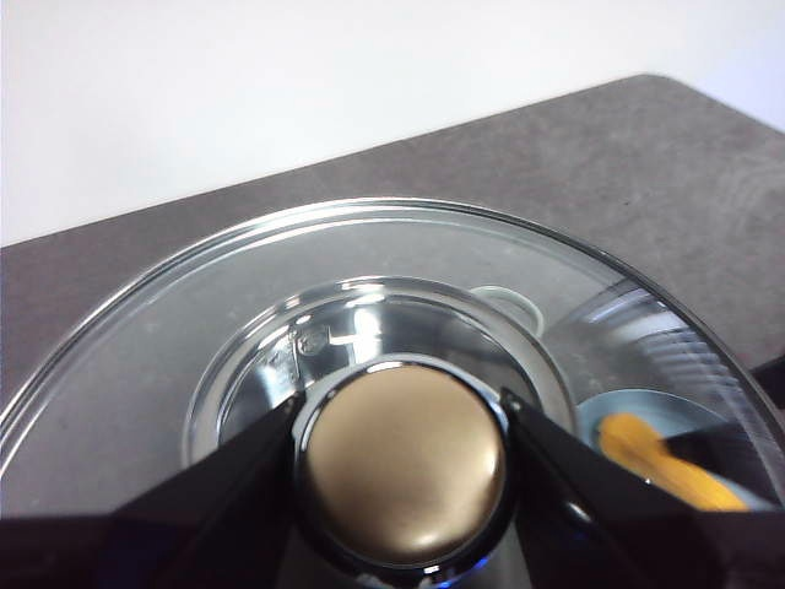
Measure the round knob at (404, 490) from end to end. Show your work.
Physical size ~ 3.5 cm
Opposite edges: (404, 366), (404, 565)
Size in the image = 565 - 366 = 199 px
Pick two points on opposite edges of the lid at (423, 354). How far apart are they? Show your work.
Physical size ~ 20.3 cm
Opposite edges: (49, 358), (724, 351)
Size in the image = sqrt((724 - 49)**2 + (358 - 351)**2) = 675 px
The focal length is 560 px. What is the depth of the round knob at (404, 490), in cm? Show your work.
Distance from the camera = focal length * physical size / size in the image = 560 * 3.5 / 199 = 9.8 cm
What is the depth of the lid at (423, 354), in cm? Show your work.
Distance from the camera = focal length * physical size / size in the image = 560 * 20.3 / 675 = 16.8 cm
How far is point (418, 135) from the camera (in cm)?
85.2
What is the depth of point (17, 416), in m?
0.156
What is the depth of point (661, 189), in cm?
75.0
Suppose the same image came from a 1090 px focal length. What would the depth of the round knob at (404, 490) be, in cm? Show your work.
Distance from the camera = focal length * physical size / size in the image = 1090 * 3.5 / 199 = 19.2 cm
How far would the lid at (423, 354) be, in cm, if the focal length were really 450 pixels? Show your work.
Distance from the camera = focal length * physical size / size in the image = 450 * 20.3 / 675 = 13.5 cm
